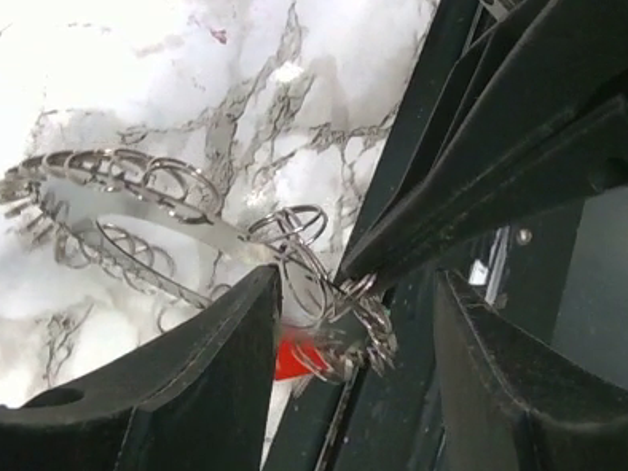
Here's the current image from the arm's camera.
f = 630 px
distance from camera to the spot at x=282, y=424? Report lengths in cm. 32.4 centimeters
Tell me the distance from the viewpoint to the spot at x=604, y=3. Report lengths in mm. 104 millimeters
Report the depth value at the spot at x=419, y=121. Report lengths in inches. 14.5 inches
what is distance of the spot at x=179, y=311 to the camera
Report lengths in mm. 304 millimeters
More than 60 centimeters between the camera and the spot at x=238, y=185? No
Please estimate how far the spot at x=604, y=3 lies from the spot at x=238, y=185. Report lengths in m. 0.233 meters
